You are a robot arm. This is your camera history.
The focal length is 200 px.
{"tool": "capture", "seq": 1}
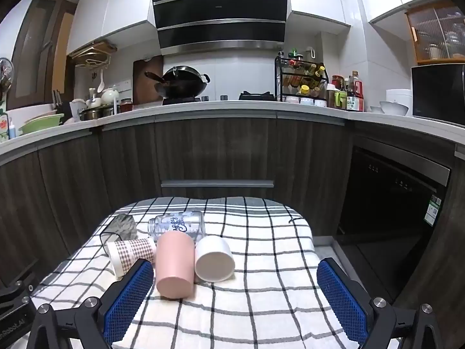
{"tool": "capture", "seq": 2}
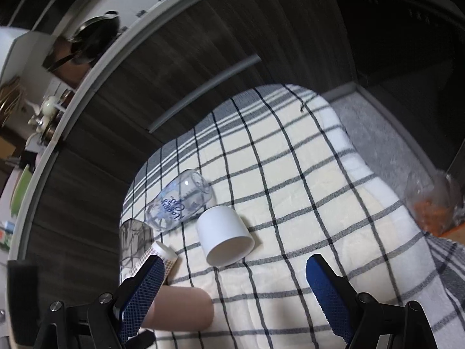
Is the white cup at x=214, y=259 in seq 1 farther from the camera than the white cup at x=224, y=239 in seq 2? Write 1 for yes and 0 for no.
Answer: 1
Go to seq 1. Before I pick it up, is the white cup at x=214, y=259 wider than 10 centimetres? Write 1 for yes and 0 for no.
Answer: 0
